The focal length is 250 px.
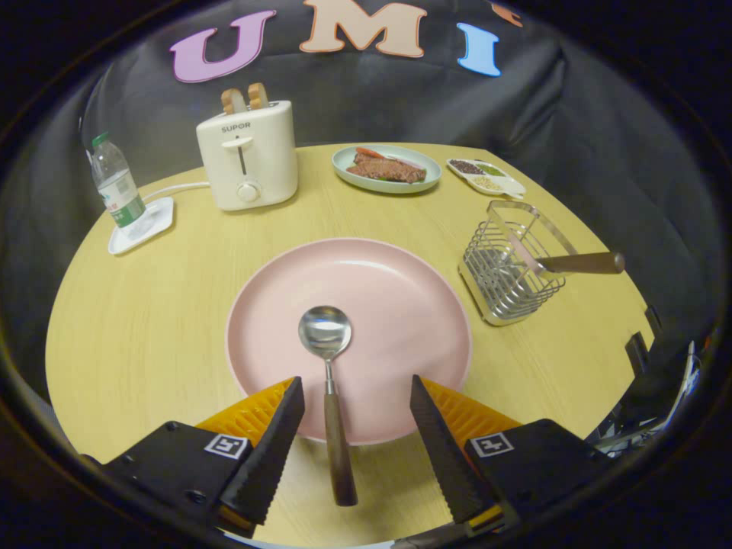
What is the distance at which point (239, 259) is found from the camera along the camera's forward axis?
25.8 cm

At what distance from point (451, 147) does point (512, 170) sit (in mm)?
202

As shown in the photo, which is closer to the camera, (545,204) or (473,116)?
(545,204)

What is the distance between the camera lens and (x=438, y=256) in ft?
0.957

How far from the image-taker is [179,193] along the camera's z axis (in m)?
0.355

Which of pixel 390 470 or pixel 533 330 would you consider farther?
pixel 533 330

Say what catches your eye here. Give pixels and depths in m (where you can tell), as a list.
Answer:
- small divided condiment dish (486, 177): 0.466 m
- wooden handle (580, 263)
- pink plate (419, 305): 0.227 m
- small white tray (161, 223): 0.282 m
- spoon (329, 382): 0.160 m
- tabletop (136, 335)

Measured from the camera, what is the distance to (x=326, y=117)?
0.550 meters

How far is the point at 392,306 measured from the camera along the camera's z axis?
0.226 m

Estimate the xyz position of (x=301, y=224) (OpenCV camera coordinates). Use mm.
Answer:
(-82, -74, 308)

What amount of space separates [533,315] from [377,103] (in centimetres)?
69.4

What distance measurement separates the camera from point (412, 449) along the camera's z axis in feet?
0.462

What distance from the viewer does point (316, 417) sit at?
0.151 metres

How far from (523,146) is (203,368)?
1198 mm

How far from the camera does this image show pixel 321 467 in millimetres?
127

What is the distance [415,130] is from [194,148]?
64.7 centimetres

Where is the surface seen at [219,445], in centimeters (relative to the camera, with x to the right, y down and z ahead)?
(-5.0, 6.6, 5.3)

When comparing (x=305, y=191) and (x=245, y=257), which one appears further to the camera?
(x=305, y=191)
